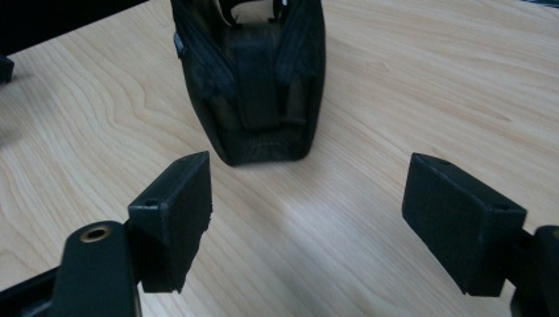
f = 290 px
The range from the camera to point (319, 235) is 15cm.
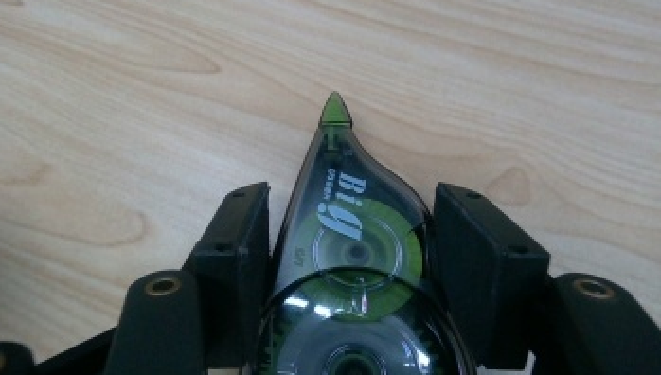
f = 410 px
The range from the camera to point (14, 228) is 11cm.
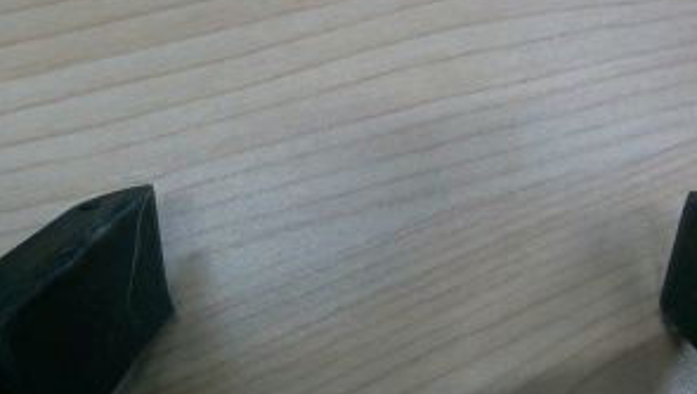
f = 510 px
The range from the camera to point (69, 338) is 6cm.
